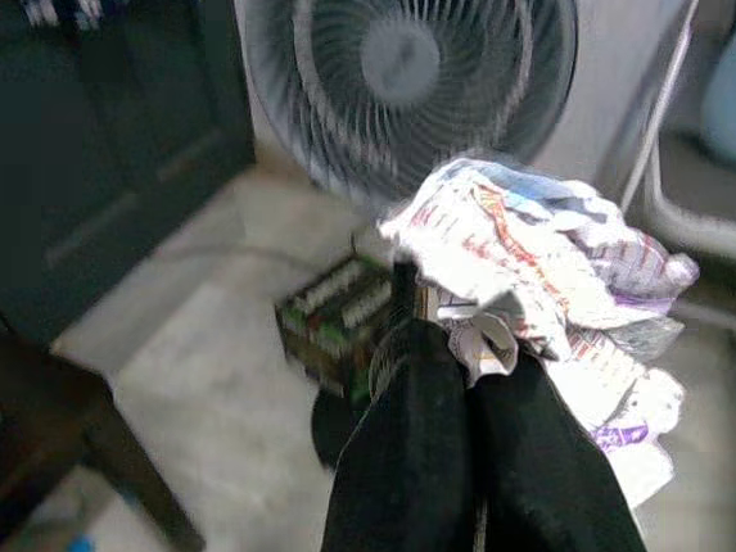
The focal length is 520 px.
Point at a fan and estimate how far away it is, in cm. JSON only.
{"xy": [378, 89], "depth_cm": 40.3}
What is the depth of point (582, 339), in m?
0.102
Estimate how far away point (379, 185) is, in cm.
46.3
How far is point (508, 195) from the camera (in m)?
0.091
